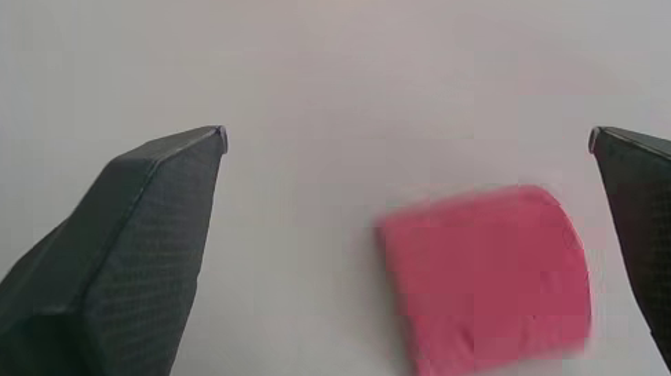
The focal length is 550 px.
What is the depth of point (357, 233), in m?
0.15
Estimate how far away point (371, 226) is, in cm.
15.7
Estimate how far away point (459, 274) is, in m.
0.14
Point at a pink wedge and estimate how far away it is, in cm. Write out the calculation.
Location: (484, 280)
Opposite edges: (468, 193), (508, 364)
Apparent size = √((508 - 468)² + (364 - 193)²) = 176 px
Real size ≈ 4.3 cm
Distance = focal length · real size / apparent size = 550 · 4.3 / 176 = 13.4 cm
